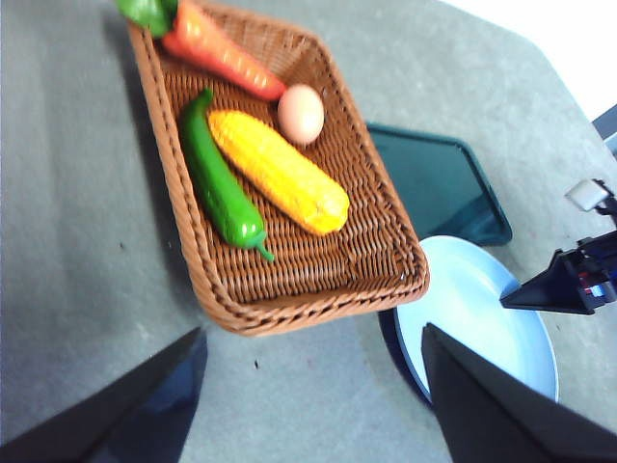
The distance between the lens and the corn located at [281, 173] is 34.8 cm.
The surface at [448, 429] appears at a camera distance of 10.3 cm.
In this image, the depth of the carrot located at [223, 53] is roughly 37.1 cm.
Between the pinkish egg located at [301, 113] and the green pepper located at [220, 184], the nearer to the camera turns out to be the green pepper.
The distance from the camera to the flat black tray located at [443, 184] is 55.2 cm.
